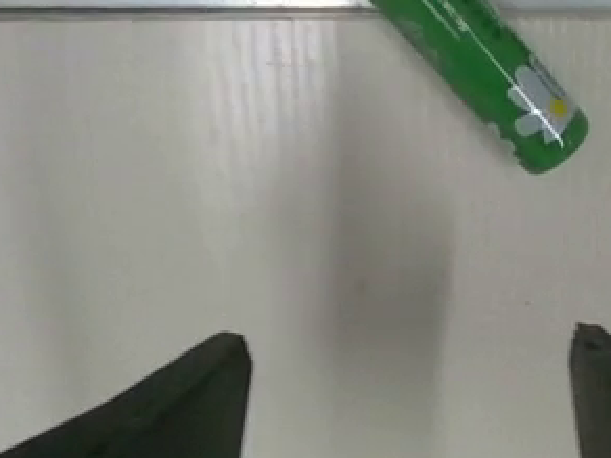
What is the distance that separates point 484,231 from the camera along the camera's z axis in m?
0.20

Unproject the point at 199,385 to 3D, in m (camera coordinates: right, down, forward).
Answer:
(-0.015, 0.023, 0.123)

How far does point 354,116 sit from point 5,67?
0.276ft

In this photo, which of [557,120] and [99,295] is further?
[99,295]

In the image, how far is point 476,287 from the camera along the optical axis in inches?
8.10

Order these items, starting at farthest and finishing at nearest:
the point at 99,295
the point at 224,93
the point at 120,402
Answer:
the point at 99,295, the point at 224,93, the point at 120,402

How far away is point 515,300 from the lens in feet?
0.67

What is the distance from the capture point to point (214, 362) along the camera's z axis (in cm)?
13.0

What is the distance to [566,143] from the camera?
0.569 ft

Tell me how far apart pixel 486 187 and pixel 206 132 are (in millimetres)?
69

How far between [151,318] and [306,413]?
0.157 feet

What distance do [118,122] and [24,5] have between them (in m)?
0.04

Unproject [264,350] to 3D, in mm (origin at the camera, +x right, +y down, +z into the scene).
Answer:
(-10, 32, 222)

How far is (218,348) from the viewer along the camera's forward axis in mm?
138

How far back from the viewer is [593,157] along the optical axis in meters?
0.19

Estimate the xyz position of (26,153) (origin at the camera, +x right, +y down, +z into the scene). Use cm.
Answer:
(-6.8, -1.8, 21.6)

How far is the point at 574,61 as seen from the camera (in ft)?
0.61

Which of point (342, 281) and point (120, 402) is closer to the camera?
point (120, 402)

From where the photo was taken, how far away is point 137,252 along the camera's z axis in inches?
8.63

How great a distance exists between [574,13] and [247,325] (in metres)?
0.11

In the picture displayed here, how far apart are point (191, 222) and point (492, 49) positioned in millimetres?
88

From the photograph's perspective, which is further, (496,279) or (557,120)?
(496,279)

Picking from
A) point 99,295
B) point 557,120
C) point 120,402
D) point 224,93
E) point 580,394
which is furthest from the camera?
point 99,295
